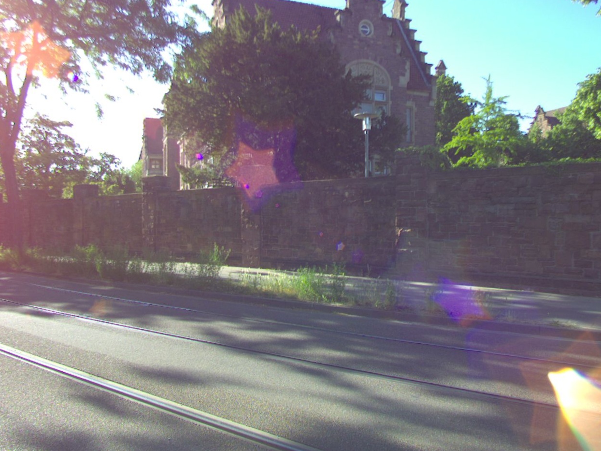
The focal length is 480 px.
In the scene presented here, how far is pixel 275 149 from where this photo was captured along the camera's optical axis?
844 inches

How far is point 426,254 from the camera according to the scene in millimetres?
10279

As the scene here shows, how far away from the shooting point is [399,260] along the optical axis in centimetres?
1067

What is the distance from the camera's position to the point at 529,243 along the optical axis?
9.13 meters

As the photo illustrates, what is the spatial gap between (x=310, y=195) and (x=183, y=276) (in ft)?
12.1

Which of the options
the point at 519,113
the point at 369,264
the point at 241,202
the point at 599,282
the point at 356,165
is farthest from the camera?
the point at 519,113

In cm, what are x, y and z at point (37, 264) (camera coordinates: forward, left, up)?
(1477, 811, -115)

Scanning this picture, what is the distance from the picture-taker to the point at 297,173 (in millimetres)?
19857

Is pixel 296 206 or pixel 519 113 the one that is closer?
pixel 296 206

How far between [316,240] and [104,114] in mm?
12386

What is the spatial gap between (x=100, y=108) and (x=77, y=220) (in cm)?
462

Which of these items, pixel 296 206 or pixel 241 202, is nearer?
pixel 296 206

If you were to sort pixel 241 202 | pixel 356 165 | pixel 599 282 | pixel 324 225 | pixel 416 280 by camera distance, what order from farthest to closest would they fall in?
pixel 356 165 → pixel 241 202 → pixel 324 225 → pixel 416 280 → pixel 599 282

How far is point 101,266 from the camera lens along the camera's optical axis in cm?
1161

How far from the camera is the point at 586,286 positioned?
8488 mm

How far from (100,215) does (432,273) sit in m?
13.3

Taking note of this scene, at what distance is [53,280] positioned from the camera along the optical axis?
42.0ft

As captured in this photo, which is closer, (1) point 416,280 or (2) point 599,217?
(2) point 599,217

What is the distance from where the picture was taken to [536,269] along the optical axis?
29.7ft

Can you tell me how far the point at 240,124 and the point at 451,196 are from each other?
33.6 ft

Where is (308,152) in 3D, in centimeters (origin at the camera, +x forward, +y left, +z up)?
(1928, -33, 287)

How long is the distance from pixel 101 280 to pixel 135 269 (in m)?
1.13

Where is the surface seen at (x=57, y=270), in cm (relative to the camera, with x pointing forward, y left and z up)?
(1303, 662, -119)
